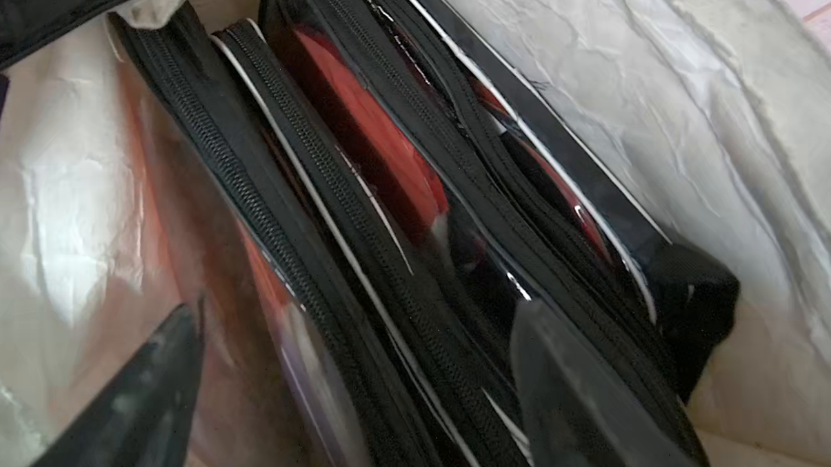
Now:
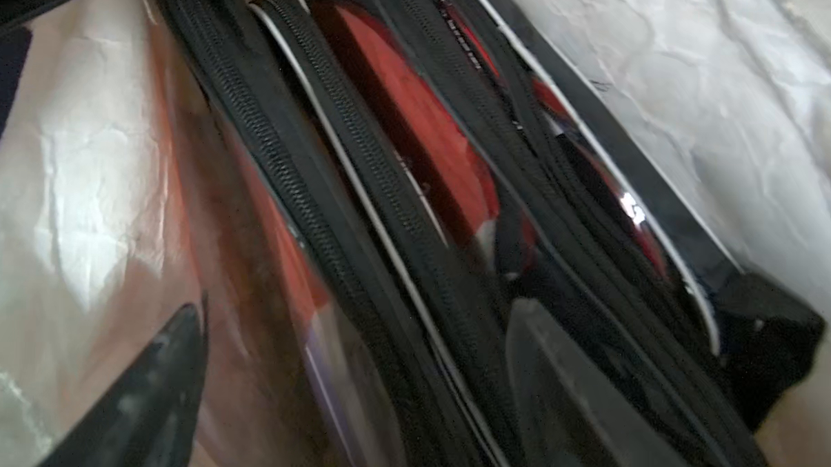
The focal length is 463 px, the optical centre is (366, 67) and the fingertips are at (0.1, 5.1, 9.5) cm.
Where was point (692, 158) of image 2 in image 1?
[622, 143]
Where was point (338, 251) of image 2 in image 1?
[296, 259]
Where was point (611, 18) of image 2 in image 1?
[541, 23]
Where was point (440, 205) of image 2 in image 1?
[392, 205]
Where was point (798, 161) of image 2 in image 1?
[703, 139]
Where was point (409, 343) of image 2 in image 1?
[367, 347]
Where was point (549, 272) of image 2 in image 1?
[496, 262]
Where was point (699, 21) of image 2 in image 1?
[612, 20]
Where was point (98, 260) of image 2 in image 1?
[80, 279]
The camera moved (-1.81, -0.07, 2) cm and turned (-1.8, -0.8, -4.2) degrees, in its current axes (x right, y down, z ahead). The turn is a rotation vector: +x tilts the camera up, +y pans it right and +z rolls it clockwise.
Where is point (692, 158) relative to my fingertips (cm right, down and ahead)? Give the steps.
Same point in image 1: (622, 143)
Lens distortion: small
With the camera's turn undone = (622, 143) rotated by (1.8, 0.8, 4.2) degrees = (623, 147)
Disparity in x = 623 − 692 = -69 px
Pixels from centre = 623 − 366 = 257 px
Depth = (focal length × move right − pixels from centre × move ahead) / disparity = (463 × (-1.81) − 257 × 2) / (-69) = (-838.03 − 514) / (-69) = -1352.03 / (-69) = 19.6 cm
Right of the camera ≈ 13.9 cm
Down from the camera ≈ 3.6 cm
Offset = (right, down, depth) − fingertips = (13.9, 3.6, 19.6) − (0.1, 5.1, 9.5) = (13.8, -1.5, 10.1) cm
Between the fingers? no
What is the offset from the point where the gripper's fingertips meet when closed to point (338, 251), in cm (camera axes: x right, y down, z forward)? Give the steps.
Same point in image 1: (296, 259)
Lens distortion: small
With the camera's turn undone = (296, 259) rotated by (1.8, 0.8, 4.2) degrees = (290, 236)
Disparity in x = 290 − 338 = -48 px
Pixels from centre = 290 − 366 = -76 px
Depth = (focal length × move right − pixels from centre × move ahead) / disparity = (463 × (-1.81) − (-76) × 2) / (-48) = (-838.03 − (-152)) / (-48) = -686.03 / (-48) = 14.3 cm
Right of the camera ≈ -0.9 cm
Down from the camera ≈ 5.3 cm
Offset = (right, down, depth) − fingertips = (-0.9, 5.3, 14.3) − (0.1, 5.1, 9.5) = (-1.0, 0.2, 4.8) cm
Between the fingers? no
